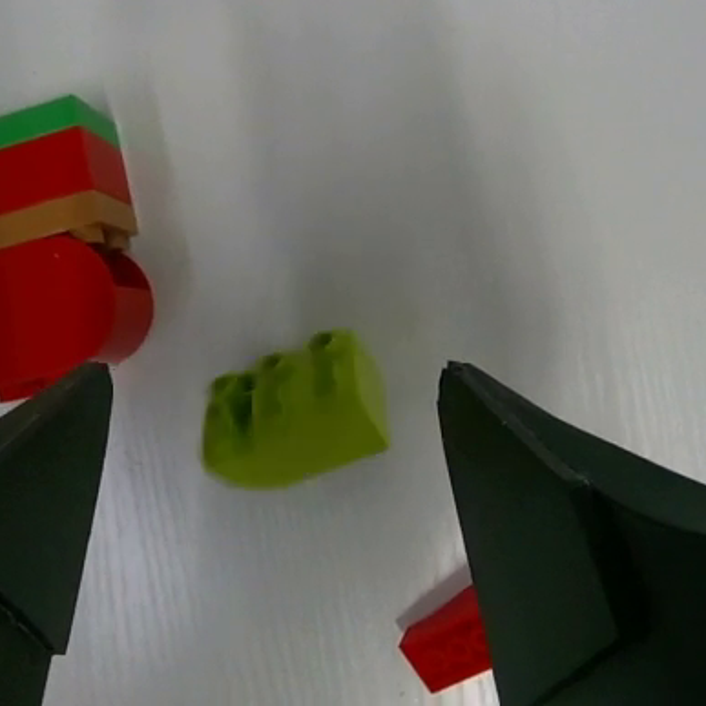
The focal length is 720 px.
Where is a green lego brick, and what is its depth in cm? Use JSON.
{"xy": [300, 415], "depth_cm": 19.3}
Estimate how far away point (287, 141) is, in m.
0.224
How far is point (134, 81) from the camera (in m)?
0.233
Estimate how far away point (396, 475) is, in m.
0.212
